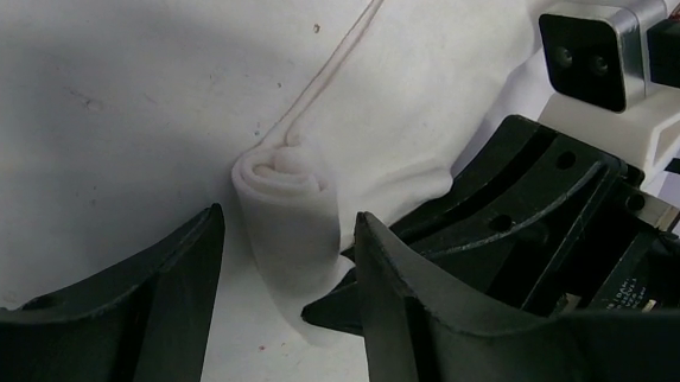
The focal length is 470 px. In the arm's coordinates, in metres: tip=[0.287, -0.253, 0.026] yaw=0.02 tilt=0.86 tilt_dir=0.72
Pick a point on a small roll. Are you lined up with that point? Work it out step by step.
Small roll: pixel (284, 191)
Spot straight below the gripper: (287, 219)
Gap right in the image ~ -0.001 m
Gap up in the image ~ 0.010 m
Image right, in the arm's axes = (cos(yaw), sin(yaw)) = (cos(0.02), sin(0.02)) = (1.000, 0.020)
Image up, in the arm's axes = (-sin(yaw), cos(yaw)) = (-0.020, 1.000)
Move = gap right * image right + gap up * image up = -0.001 * (1.000, 0.020) + 0.010 * (-0.020, 1.000) = (-0.001, 0.010) m
Goal = tip + move = (0.287, -0.253) + (-0.001, 0.010) = (0.286, -0.243) m
Length of the move = sqrt((-0.001)**2 + 0.010**2) = 0.010 m
Lined up (within 0.02 m)? 0.010 < 0.02, so yes
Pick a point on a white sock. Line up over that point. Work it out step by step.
White sock: pixel (426, 78)
Spot straight below the gripper: (287, 219)
Gap right in the image ~ 0.086 m
Gap up in the image ~ 0.033 m
Image right, in the arm's axes = (cos(yaw), sin(yaw)) = (cos(0.02), sin(0.02)) = (1.000, 0.020)
Image up, in the arm's axes = (-sin(yaw), cos(yaw)) = (-0.020, 1.000)
Move = gap right * image right + gap up * image up = 0.086 * (1.000, 0.020) + 0.033 * (-0.020, 1.000) = (0.085, 0.035) m
Goal = tip + move = (0.287, -0.253) + (0.085, 0.035) = (0.372, -0.218) m
Length of the move = sqrt(0.085**2 + 0.035**2) = 0.092 m
Lined up already (within 0.02 m)? 0.092 >= 0.02, so no
